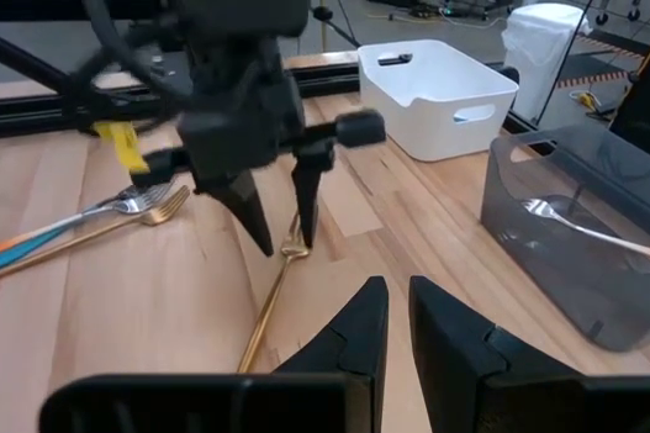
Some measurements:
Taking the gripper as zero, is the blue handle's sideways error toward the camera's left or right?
Left
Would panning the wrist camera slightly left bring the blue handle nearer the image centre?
Yes
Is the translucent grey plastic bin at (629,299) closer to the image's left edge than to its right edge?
No
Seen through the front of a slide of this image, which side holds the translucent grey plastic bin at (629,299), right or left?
Right
